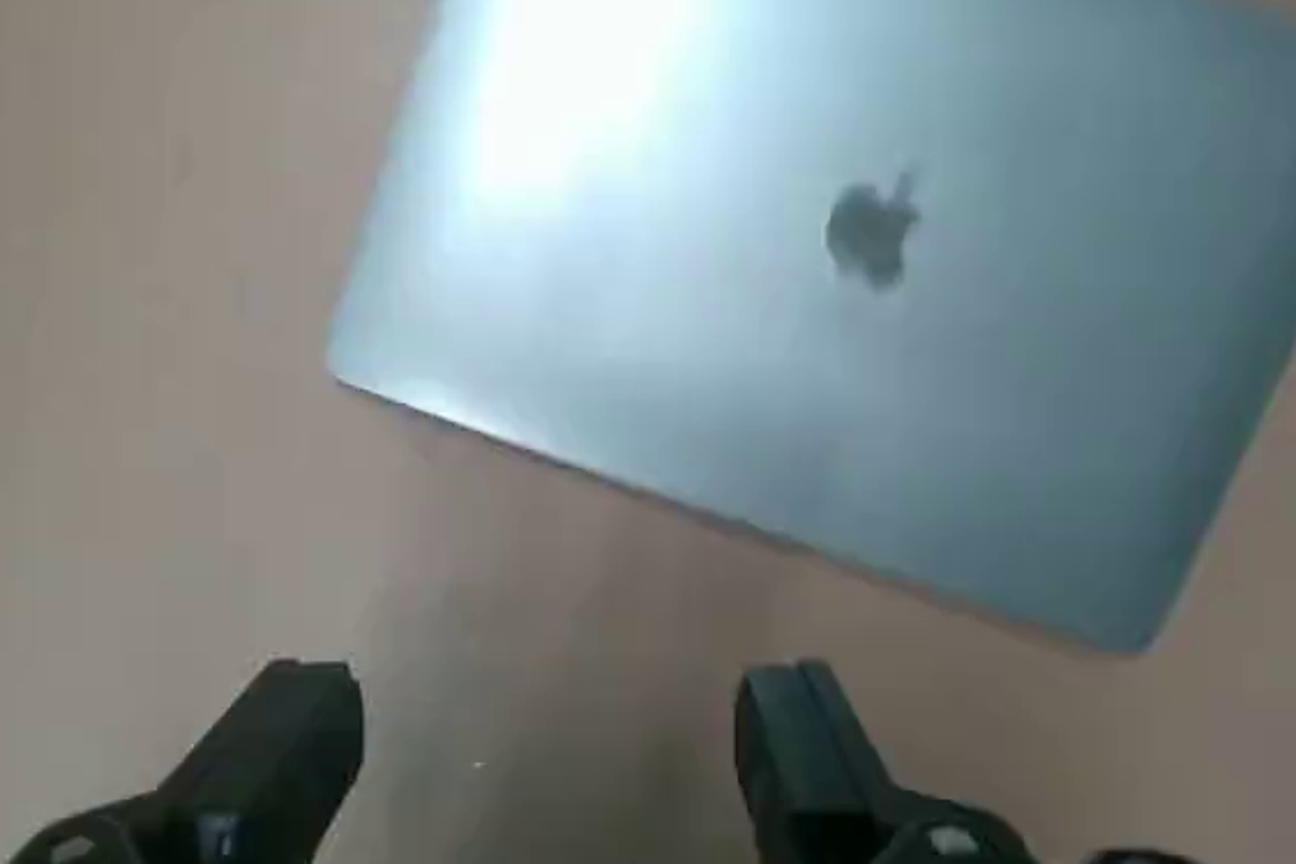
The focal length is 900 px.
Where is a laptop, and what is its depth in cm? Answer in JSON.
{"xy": [838, 208], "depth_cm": 29.0}
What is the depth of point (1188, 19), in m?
0.284
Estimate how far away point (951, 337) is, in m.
0.298
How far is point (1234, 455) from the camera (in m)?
0.308
